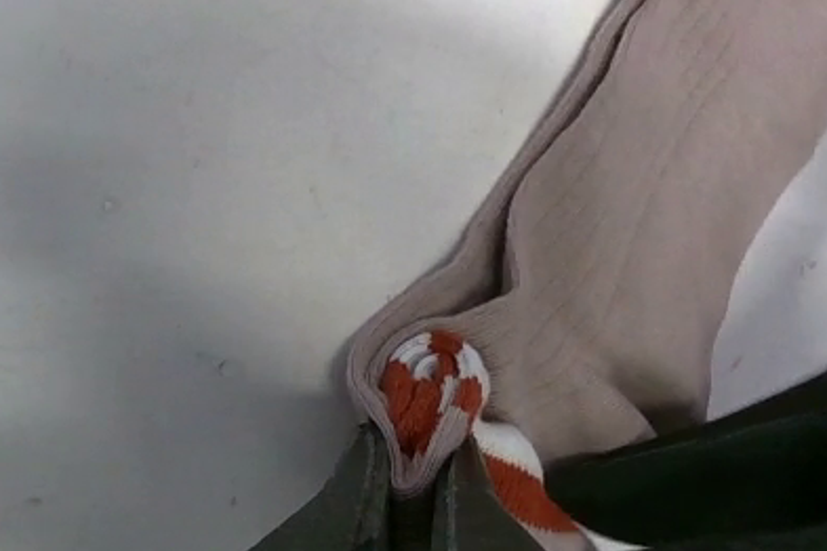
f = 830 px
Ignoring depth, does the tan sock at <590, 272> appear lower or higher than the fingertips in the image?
Higher.

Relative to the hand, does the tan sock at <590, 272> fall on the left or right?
Right.

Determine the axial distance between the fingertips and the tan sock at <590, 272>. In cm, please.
5.1 centimeters.

